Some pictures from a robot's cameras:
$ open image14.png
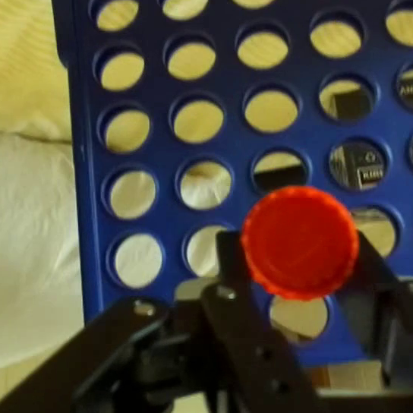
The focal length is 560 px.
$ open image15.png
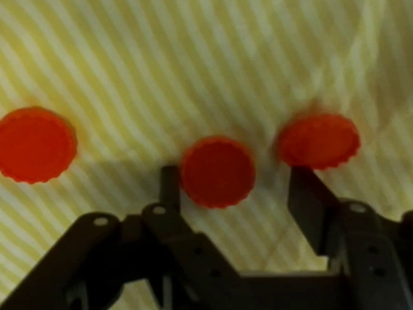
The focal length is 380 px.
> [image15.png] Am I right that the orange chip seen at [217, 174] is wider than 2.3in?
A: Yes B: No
B
